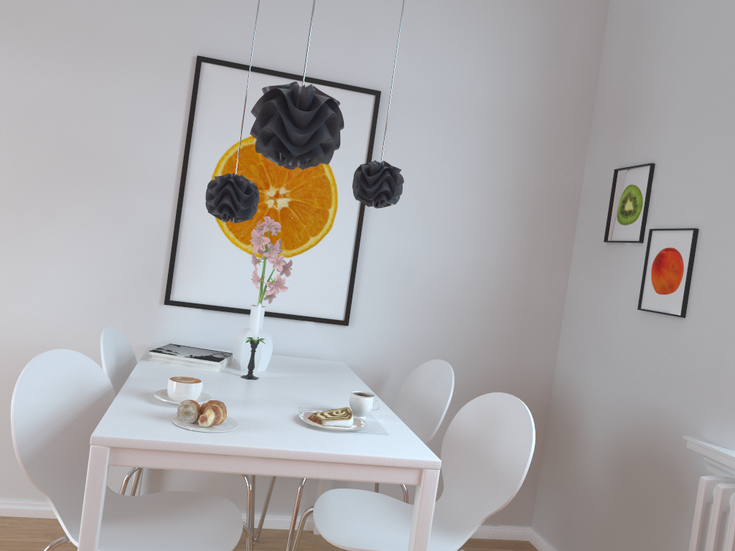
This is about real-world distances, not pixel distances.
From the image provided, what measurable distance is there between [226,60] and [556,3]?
1.56 meters

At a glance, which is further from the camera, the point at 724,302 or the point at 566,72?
the point at 566,72

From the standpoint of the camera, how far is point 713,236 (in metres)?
2.20

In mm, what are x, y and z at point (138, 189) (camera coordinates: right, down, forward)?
(-873, -328, 2650)

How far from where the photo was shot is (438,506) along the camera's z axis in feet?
6.86

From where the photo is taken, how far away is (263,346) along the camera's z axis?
2.34 metres

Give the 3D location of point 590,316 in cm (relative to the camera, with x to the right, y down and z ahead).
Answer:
(108, 22, 285)

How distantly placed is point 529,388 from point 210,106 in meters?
1.95

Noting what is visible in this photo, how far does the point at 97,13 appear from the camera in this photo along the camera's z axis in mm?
2584

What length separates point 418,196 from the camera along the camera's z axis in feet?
9.49

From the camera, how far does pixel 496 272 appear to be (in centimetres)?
299

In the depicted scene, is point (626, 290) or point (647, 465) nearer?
point (647, 465)

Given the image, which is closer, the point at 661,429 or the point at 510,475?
the point at 510,475

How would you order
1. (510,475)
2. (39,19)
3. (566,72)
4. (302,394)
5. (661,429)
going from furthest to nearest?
(566,72) > (39,19) > (661,429) > (302,394) > (510,475)

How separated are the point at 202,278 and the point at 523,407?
1.43m

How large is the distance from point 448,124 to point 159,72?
1.28 metres

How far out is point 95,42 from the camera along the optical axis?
2587mm

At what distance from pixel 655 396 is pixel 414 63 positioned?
171 centimetres

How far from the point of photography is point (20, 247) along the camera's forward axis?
8.43ft

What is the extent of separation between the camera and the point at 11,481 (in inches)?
103

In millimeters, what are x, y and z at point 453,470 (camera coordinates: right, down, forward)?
(354, 677, 2133)

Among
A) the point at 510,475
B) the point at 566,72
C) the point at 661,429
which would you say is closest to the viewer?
the point at 510,475

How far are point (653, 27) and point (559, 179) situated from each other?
0.74 metres
